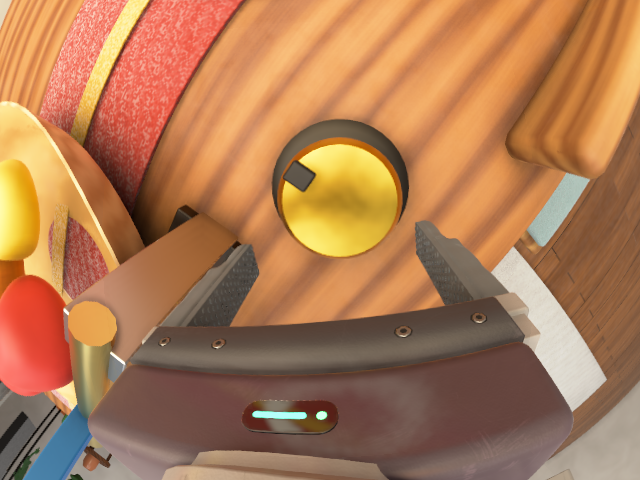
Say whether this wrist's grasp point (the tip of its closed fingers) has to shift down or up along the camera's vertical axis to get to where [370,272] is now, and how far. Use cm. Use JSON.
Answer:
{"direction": "down", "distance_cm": 2.8}

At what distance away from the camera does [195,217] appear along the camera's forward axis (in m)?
0.262

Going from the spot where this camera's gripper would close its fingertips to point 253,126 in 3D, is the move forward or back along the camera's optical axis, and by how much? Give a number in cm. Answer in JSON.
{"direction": "forward", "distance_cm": 6.0}

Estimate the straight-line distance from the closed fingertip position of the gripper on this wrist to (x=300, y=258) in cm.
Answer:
11.1

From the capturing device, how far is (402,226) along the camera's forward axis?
27.0 centimetres

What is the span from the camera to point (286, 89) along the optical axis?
0.758ft

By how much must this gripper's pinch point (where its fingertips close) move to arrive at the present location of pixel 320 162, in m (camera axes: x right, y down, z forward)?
(-0.009, -0.060, 0.003)

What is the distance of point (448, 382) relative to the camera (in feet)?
0.150

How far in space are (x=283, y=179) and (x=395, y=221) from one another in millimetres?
89

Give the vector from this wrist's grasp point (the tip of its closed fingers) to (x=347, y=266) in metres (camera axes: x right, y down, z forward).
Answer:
(0.020, 0.022, 0.105)

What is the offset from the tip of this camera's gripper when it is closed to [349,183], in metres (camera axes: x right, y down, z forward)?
(0.012, -0.046, 0.007)

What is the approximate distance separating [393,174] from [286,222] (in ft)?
0.283

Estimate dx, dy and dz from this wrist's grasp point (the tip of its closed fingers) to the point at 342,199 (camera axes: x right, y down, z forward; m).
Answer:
(0.007, -0.035, 0.011)

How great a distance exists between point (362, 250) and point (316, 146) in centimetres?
8.4

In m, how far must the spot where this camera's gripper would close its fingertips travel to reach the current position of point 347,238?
0.026

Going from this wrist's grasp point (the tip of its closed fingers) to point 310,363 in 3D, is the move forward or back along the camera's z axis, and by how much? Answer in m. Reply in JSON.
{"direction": "back", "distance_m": 0.125}

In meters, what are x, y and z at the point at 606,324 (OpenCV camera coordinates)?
(2.064, 0.609, 1.159)

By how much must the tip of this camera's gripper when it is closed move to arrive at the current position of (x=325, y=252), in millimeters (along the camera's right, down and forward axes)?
(-5, 3, 27)

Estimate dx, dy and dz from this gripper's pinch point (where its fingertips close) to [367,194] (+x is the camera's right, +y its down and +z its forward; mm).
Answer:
(25, -39, 9)

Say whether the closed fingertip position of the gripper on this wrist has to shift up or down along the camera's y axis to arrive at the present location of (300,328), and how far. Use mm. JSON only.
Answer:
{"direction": "down", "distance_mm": 18}
